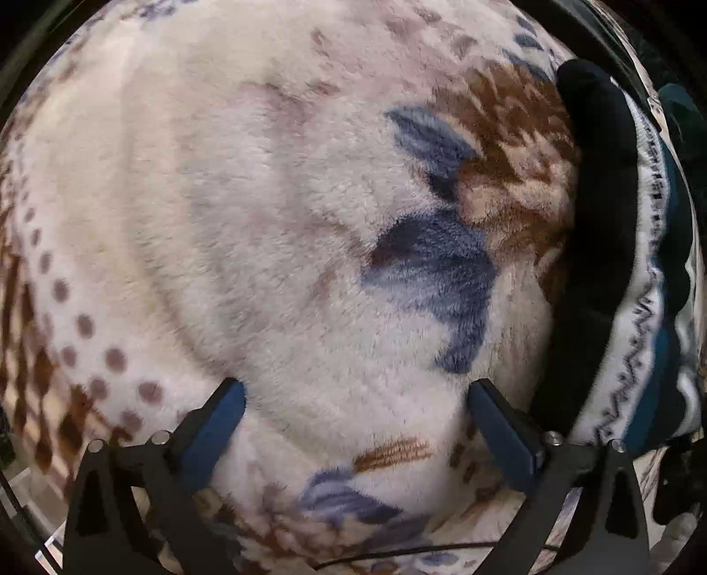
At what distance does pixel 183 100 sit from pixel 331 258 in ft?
0.32

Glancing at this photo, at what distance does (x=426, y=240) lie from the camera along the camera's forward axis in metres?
0.09

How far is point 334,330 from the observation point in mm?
90

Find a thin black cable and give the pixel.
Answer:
(398,552)

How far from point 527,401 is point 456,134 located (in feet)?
0.42

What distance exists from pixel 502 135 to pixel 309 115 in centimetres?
8.8

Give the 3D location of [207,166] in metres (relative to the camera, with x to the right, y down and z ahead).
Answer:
(-0.053, -0.047, 0.078)

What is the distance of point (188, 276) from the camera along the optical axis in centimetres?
8.1

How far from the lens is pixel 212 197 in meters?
0.08

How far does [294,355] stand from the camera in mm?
89

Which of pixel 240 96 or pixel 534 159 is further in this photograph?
pixel 534 159

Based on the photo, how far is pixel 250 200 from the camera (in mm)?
82

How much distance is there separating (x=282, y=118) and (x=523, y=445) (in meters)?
0.14

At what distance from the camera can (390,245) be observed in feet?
0.30

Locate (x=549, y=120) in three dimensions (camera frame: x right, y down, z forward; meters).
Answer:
(0.115, -0.105, 0.099)

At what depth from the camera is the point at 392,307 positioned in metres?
0.09

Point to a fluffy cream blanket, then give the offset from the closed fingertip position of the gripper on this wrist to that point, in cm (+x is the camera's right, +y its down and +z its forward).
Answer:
(265, 221), offset (-2.9, -6.1, -4.7)

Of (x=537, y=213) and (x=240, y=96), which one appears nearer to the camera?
(x=240, y=96)

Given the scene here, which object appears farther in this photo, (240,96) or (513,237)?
(513,237)
